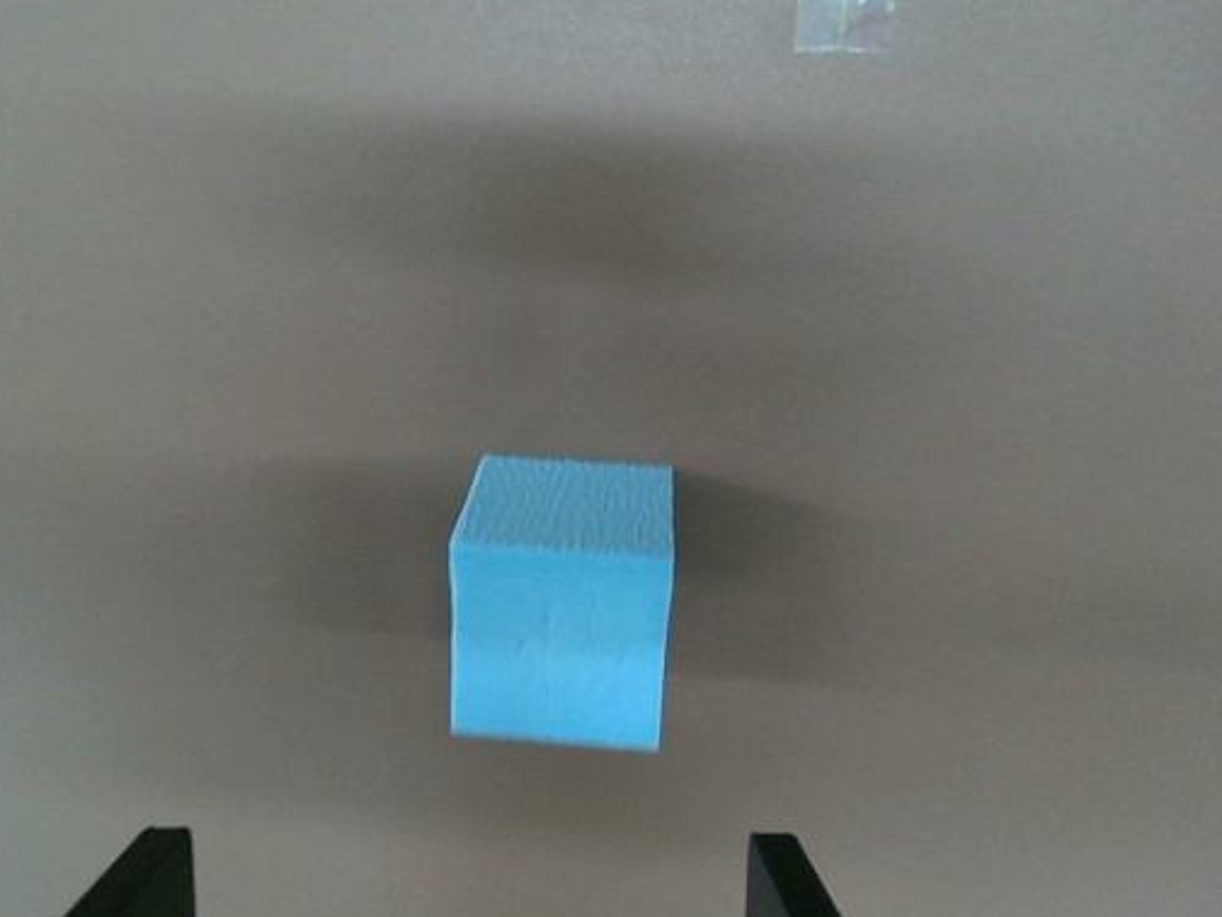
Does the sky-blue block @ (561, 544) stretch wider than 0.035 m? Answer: Yes.
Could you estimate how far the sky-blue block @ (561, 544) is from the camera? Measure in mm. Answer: Roughly 252 mm.
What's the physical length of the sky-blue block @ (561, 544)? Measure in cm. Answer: Roughly 8 cm.
